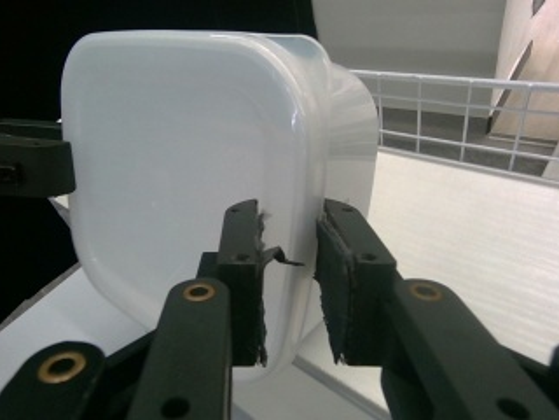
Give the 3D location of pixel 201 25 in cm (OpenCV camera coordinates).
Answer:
(-25.7, -60.7, 123.2)

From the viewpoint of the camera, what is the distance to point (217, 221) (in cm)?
14.5

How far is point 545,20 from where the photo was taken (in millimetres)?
2275

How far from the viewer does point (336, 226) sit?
9.2 cm

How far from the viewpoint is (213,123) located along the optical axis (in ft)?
0.416

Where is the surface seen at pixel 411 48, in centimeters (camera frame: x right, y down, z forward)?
(53.9, -66.4, 158.8)

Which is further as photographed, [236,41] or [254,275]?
[236,41]

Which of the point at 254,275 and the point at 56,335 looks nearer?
the point at 254,275

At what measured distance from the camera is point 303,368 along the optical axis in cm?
16.3

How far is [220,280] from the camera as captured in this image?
0.074 m

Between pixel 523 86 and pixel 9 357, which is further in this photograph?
pixel 9 357

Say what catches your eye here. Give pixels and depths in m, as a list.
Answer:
- container (175,149): 0.147 m

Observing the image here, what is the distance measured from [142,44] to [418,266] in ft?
0.502

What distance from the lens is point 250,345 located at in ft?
0.252

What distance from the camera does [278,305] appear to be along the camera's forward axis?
0.116 m

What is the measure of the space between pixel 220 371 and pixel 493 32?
165.2 centimetres
